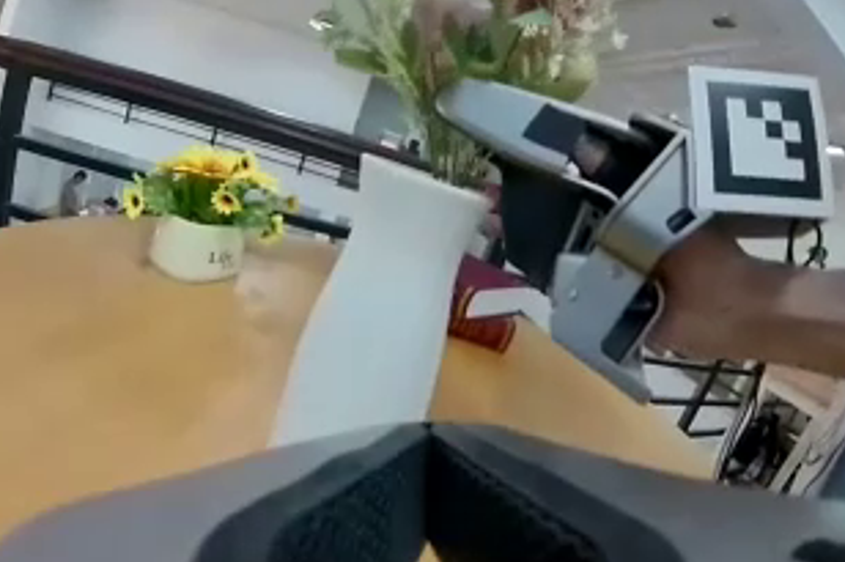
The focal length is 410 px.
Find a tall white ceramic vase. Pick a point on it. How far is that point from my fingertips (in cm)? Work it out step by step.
Where the fingertips would meet: at (449, 419), depth ≈ 11.0 cm
Tall white ceramic vase: at (360, 308), depth ≈ 21.5 cm
Ahead = object depth - fingertip depth = 21.5 - 11.0 = 10.5 cm
Right of the fingertips ≈ -4.0 cm
Down from the fingertips ≈ -1.1 cm
Distance = √(ahead² + right² + down²) = √(10.5² + (-4.0)² + (-1.1)²) = 11.3 cm
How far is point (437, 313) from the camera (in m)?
0.227
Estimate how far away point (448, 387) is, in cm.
46.8
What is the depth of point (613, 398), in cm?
56.7
